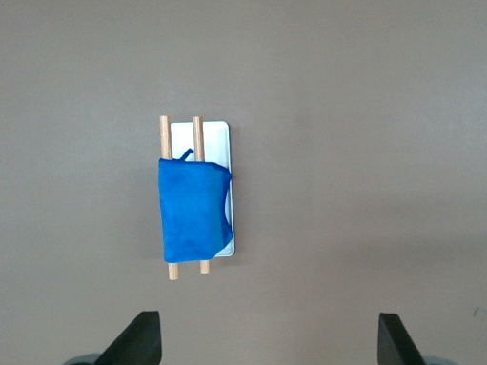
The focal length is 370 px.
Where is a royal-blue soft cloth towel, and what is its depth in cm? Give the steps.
Pixel: (192, 187)
Edges: (193, 161), (201, 259)
Apparent span = sqrt((201 - 193)^2 + (259 - 161)^2) = 98 px
Actual span: about 14.8 cm
Depth = focal length * actual span / apparent span = 370 * 14.8 / 98 = 55.9 cm
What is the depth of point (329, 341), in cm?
68.8
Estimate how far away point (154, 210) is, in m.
0.668
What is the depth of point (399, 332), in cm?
12.9
